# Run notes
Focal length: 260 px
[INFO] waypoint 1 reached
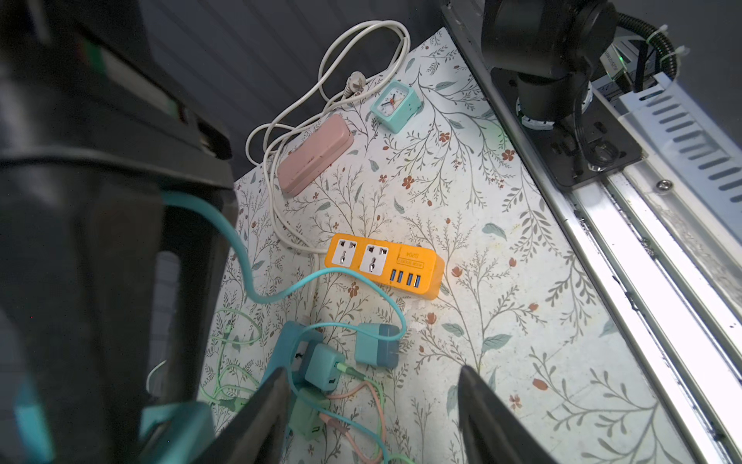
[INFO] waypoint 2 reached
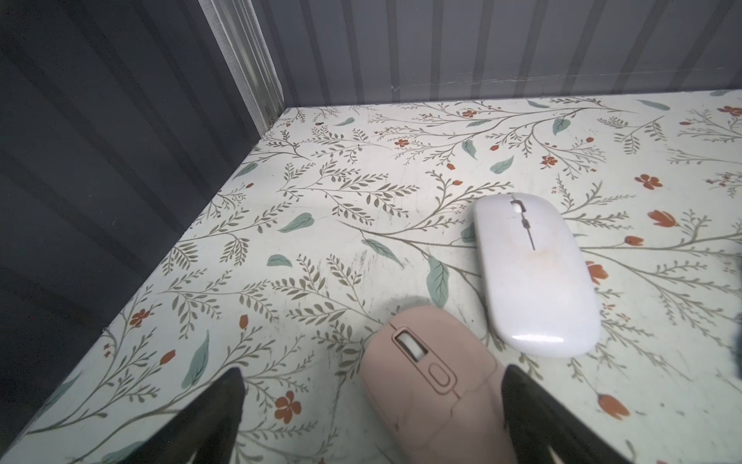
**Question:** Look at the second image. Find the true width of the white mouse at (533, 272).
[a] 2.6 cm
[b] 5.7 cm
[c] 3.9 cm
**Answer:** [b]

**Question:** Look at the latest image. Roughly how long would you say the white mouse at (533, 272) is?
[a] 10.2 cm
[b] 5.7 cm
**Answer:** [a]

